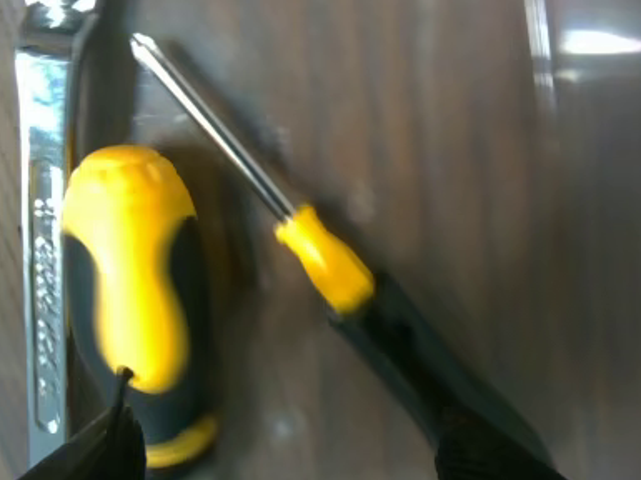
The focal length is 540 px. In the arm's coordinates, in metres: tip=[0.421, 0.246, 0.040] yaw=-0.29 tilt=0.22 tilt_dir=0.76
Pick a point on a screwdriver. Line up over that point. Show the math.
Screwdriver: pixel (377, 317)
Spot straight below the gripper: (266, 337)
Error right in the picture ~ 0.027 m
Error up in the picture ~ 0.009 m
Picture right, in the arm's axes = (cos(yaw), sin(yaw)) = (cos(-0.29), sin(-0.29)) = (0.958, -0.286)
Picture up, in the arm's axes = (-sin(yaw), cos(yaw)) = (0.286, 0.958)
Move = error right * picture right + error up * picture up = 0.027 * (0.958, -0.286) + 0.009 * (0.286, 0.958) = (0.028, 0.001) m
New position = tip + move = (0.421, 0.246) + (0.028, 0.001) = (0.449, 0.247) m
Distance to move = sqrt(0.028**2 + 0.001**2) = 0.028 m
Lined up before the move (within 0.02 m)? 0.028 >= 0.02, so no
